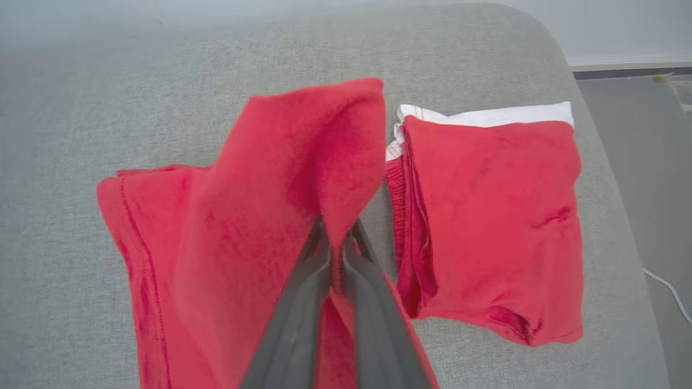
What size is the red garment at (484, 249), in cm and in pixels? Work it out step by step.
Physical span: about 14.5 cm
Endpoints: (482, 127), (486, 327)
Span in pixels = sqrt((486 - 482)^2 + (327 - 127)^2) = 200 px
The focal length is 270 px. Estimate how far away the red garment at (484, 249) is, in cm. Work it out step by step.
Distance from the camera = focal length * physical span / span in pixels = 270 * 14.5 / 200 = 19.6 cm
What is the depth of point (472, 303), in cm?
15.7
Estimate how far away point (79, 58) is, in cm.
25.2
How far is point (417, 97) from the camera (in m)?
0.241
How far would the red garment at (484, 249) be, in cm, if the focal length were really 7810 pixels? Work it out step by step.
Distance from the camera = focal length * physical span / span in pixels = 7810 * 14.5 / 200 = 566.2 cm
